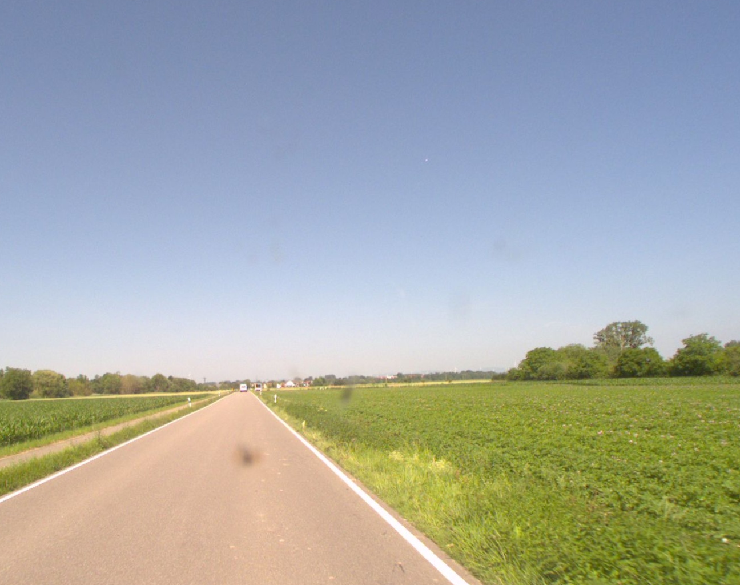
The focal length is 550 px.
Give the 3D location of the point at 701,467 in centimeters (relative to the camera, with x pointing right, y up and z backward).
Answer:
(537, -296, -1054)

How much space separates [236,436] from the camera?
1686cm

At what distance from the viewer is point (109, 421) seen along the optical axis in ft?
101

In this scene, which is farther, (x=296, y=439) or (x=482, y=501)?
(x=296, y=439)

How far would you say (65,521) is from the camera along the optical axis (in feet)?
18.9

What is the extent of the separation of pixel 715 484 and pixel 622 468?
1.87 metres

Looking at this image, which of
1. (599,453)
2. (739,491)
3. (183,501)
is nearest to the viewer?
(183,501)

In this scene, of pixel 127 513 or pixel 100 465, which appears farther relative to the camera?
pixel 100 465

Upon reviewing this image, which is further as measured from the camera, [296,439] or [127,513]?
[296,439]

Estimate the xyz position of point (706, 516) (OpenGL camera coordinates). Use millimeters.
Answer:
(3282, -2259, -6268)

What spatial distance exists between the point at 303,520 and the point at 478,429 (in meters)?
11.8

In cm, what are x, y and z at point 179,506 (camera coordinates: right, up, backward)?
(-242, -266, -648)

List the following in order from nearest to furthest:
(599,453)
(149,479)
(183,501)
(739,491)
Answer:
(183,501) → (739,491) → (149,479) → (599,453)

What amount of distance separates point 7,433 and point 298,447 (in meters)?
12.7

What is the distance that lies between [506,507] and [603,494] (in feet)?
7.85

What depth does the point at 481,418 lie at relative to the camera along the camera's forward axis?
22.9m

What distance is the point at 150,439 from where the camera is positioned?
55.7 feet

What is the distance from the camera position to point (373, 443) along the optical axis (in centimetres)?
1138

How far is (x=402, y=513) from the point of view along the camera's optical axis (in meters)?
6.56

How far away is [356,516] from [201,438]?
1137cm

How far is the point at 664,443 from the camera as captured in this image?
44.6ft

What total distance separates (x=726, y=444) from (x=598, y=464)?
420cm

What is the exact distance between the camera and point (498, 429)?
17929mm
